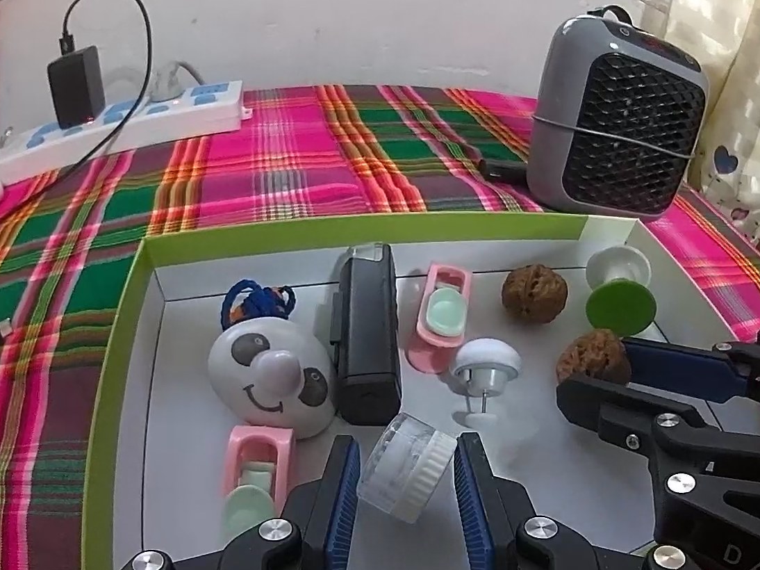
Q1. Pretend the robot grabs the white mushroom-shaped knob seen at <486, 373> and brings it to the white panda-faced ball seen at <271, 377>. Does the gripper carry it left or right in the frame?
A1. left

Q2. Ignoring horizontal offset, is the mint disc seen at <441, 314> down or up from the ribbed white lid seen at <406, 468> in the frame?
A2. up

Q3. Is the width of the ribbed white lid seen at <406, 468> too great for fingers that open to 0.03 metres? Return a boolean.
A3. false

